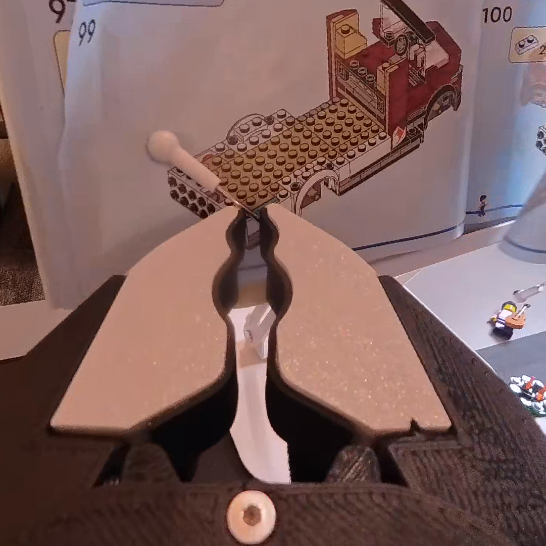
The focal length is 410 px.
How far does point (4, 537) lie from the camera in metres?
0.05

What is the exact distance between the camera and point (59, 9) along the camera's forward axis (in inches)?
3.96

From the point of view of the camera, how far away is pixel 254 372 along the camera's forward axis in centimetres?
32.4

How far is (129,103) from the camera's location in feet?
0.38

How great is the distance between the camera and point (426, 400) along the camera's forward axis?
0.235 ft

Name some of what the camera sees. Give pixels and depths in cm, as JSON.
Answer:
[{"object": "thin white ball-ended pin", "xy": [184, 160], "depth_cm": 12.8}, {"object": "upright instruction booklet", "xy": [267, 27], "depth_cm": 12.6}, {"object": "minifigure", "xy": [508, 318], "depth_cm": 39.6}]

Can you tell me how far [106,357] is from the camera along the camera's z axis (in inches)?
2.96

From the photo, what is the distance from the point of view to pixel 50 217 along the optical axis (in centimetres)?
12.3

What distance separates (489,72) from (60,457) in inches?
8.74

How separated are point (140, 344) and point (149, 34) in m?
0.09

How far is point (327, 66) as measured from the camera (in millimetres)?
141

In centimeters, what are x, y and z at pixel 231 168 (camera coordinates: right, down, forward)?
(-1.5, -3.7, 13.8)

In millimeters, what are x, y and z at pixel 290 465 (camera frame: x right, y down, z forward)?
(9, 120, 272)
